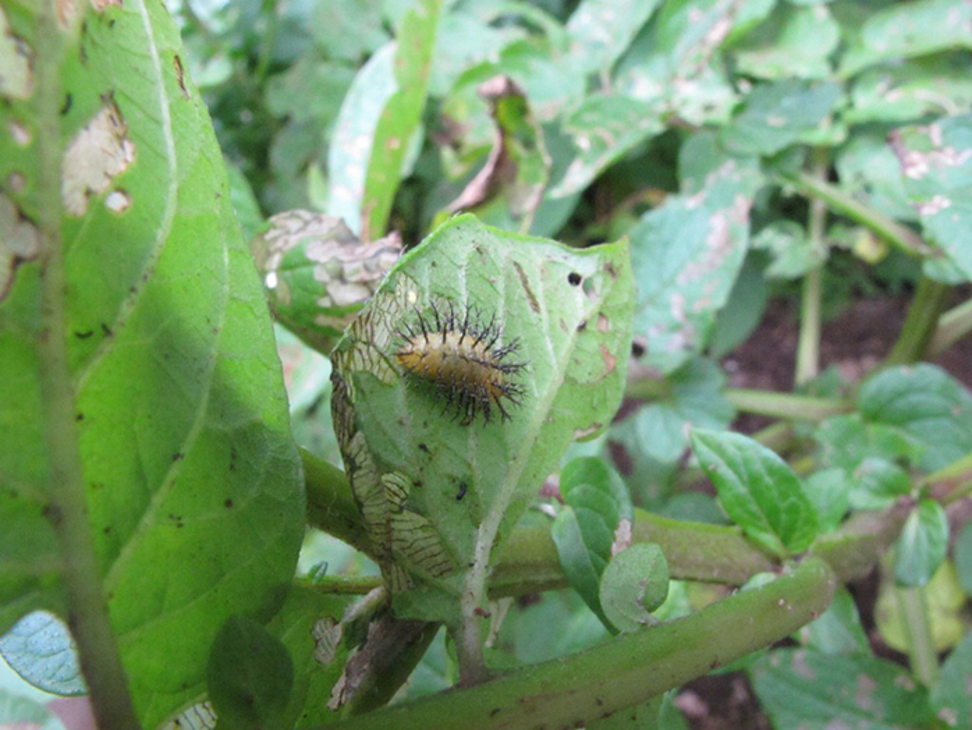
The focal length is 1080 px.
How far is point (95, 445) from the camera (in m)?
0.057
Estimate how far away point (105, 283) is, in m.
0.056
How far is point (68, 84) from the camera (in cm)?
5.4
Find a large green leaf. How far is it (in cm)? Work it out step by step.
Location: (478, 459)
Opposite edges: (386, 576), (556, 244)
Size in pixels = √((556 - 386)² + (576 - 244)²) = 373 px
Actual size ≈ 2.3 cm
Distance = focal length · actual size / size in pixels = 1080 · 2.3 / 373 = 6.7 cm
